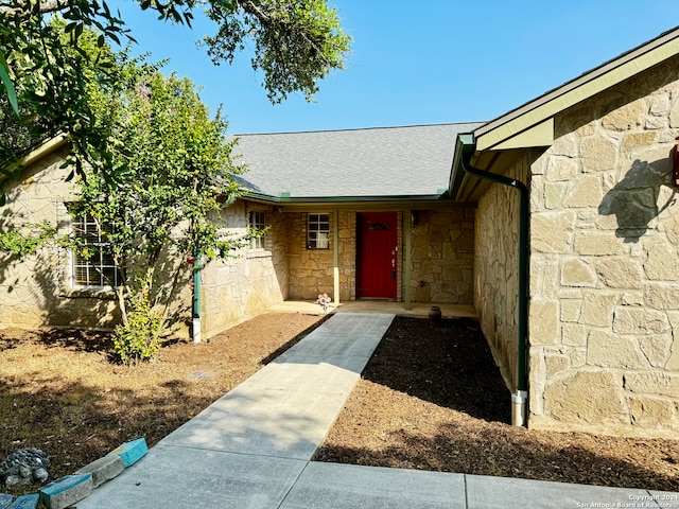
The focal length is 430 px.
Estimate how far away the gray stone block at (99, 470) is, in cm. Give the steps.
Opposite edges: (76, 474), (113, 453)
Real size ≈ 30.2 cm
Size in the image = √((113 - 76)² + (474 - 453)²) = 43 px
Distance from the camera = focal length × real size / size in the image = 430 × 30.2 / 43 = 302.0 cm
